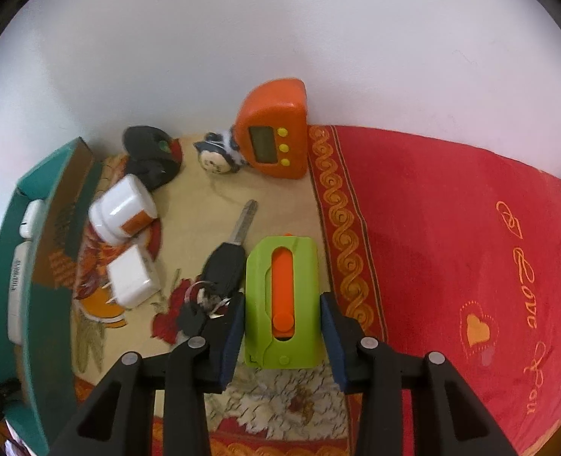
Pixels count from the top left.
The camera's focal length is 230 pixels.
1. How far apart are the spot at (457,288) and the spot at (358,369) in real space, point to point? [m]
0.105 metres
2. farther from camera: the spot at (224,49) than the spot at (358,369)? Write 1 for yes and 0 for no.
1
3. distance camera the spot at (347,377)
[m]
0.063 metres
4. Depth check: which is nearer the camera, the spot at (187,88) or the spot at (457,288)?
the spot at (457,288)
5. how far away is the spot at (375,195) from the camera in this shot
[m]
0.152 metres
